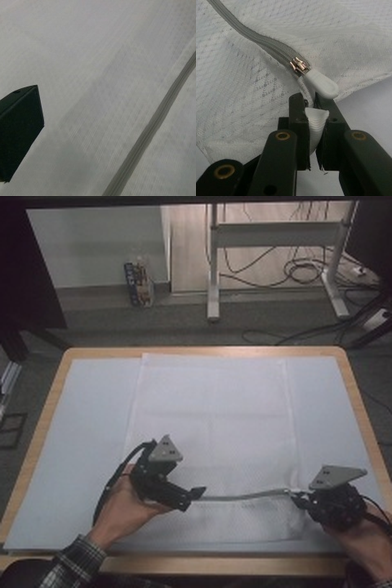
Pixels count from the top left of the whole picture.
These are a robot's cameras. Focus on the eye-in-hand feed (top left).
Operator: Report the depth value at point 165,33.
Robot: It's 8.7 inches away.
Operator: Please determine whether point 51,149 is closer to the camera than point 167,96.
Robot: Yes
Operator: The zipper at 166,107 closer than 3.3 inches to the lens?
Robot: No
